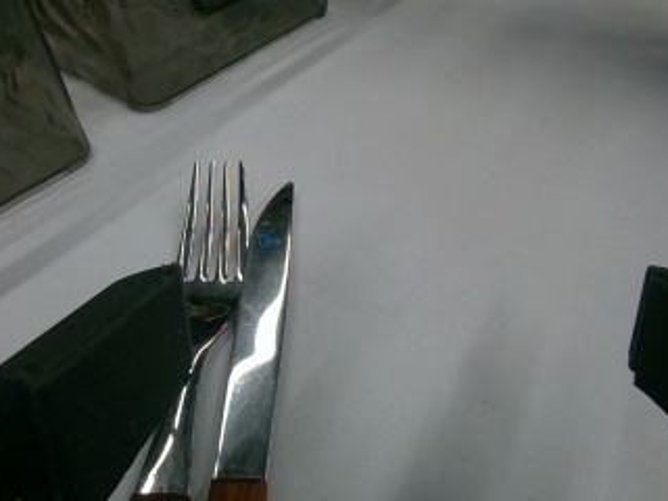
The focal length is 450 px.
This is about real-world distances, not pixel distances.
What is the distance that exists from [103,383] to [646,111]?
29.5 cm

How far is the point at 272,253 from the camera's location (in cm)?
15.9

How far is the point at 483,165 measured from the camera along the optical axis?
0.670 feet

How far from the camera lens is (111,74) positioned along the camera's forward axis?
20.4 cm

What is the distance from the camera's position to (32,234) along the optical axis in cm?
16.4

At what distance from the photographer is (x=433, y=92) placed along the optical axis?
24.0cm

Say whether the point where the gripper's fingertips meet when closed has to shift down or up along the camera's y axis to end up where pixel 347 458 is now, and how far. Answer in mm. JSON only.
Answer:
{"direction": "down", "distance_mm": 48}

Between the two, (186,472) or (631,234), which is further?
(631,234)

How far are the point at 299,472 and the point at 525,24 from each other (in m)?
0.319

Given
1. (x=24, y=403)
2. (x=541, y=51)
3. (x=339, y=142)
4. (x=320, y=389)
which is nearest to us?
(x=24, y=403)

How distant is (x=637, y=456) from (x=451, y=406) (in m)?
0.056

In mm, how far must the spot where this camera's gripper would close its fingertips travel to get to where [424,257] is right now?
58

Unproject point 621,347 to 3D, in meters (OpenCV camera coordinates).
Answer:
(0.099, 0.033, 0.147)

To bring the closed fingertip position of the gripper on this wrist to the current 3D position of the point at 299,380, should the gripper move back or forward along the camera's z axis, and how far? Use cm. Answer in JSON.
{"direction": "forward", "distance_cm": 2.3}

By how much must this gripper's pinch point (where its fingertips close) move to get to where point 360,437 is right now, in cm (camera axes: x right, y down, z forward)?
(-1.1, 4.4, 1.3)

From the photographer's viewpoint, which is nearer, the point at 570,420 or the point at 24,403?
the point at 24,403

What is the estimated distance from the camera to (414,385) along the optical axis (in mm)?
136

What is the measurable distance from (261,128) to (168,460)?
144 millimetres

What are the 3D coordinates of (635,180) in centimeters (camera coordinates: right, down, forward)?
(14.5, -3.4, 20.5)

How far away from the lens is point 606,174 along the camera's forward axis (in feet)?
0.678

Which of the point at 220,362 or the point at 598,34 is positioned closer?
the point at 220,362

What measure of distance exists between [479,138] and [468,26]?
126 millimetres

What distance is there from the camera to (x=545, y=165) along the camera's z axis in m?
0.208

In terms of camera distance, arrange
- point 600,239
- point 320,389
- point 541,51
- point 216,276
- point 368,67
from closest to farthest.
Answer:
point 320,389 → point 216,276 → point 600,239 → point 368,67 → point 541,51

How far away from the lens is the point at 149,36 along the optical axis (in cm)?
19.1

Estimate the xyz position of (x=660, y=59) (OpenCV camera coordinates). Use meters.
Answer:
(0.221, -0.129, 0.288)

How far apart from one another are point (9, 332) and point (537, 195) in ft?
0.654
